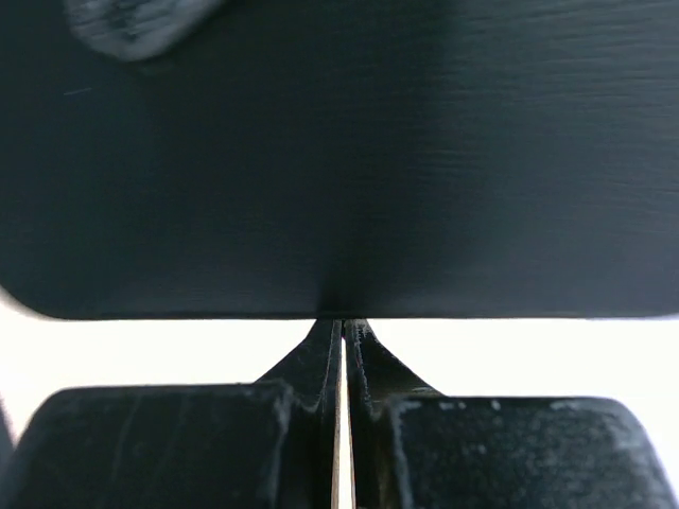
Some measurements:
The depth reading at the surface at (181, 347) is 34 cm.
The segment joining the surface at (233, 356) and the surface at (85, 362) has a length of 11 cm.
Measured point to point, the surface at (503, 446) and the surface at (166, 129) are 9 cm apart.
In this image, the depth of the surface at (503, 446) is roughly 3 cm.
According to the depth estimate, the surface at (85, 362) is 31 cm from the camera.
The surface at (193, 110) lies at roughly 8 cm from the camera.
